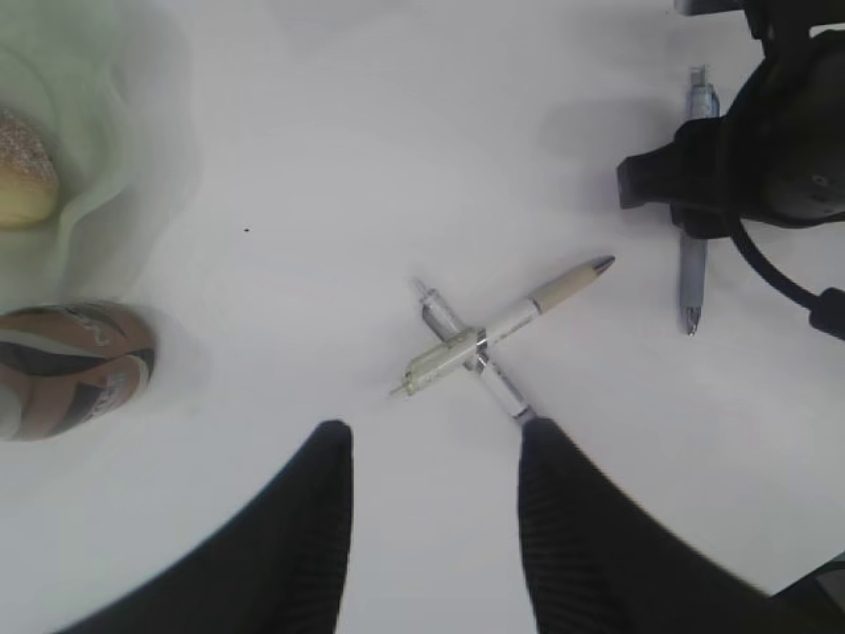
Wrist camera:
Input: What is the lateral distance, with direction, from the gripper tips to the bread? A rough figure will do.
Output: left by 19 cm
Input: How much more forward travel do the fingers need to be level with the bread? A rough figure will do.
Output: 21 cm
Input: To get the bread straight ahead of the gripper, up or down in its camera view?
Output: up
